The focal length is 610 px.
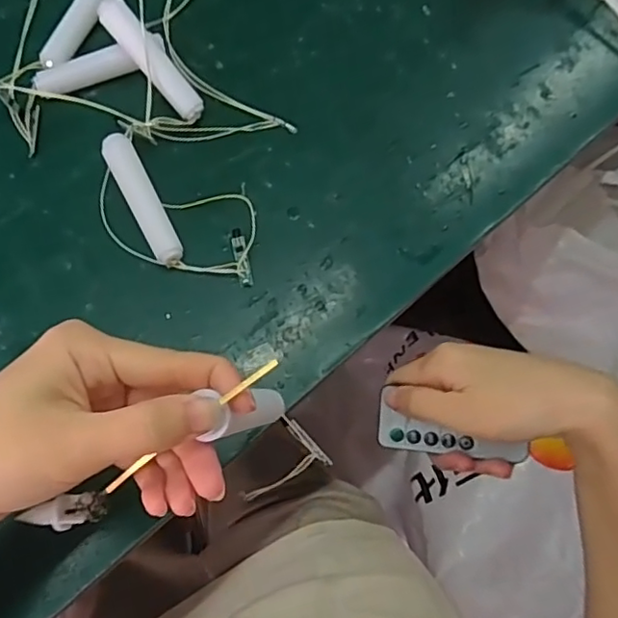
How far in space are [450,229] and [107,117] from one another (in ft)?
0.772

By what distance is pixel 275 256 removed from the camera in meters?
0.383

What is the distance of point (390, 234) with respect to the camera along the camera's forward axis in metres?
0.400

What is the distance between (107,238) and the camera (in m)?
0.373

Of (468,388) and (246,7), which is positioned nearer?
(468,388)

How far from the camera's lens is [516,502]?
60.7 cm

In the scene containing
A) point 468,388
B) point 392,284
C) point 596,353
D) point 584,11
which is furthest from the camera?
point 596,353

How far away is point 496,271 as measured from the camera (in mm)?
679

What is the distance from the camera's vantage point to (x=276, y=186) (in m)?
0.402

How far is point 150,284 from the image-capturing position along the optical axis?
36.6 cm

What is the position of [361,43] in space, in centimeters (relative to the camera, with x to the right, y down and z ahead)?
(3.5, -18.9, 45.2)

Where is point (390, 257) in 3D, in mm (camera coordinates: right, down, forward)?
(49, -32, 393)

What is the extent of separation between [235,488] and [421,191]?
33.3 centimetres

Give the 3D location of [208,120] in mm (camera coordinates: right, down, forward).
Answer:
(-69, -126, 410)

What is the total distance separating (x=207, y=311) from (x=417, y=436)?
148mm

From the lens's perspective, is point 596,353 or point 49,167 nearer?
point 49,167

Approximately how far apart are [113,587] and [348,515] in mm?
244

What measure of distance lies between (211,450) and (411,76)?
0.326m

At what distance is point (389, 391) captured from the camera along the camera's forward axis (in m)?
0.376

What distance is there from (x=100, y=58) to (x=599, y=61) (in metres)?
0.350

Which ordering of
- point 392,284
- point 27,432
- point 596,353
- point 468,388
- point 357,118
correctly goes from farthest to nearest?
point 596,353 → point 357,118 → point 392,284 → point 468,388 → point 27,432

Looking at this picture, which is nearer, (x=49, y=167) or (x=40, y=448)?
(x=40, y=448)

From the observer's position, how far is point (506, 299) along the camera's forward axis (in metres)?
0.716
